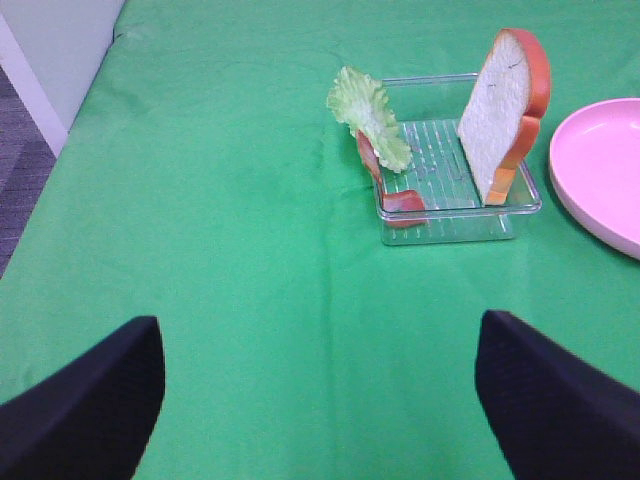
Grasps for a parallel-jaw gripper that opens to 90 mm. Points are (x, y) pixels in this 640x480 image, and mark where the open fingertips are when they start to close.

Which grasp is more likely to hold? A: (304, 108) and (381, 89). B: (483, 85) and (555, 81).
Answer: B

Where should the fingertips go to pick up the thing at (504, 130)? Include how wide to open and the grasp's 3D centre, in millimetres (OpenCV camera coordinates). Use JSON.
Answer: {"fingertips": [[351, 188], [428, 159]], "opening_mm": 84, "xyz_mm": [68, -42, 466]}

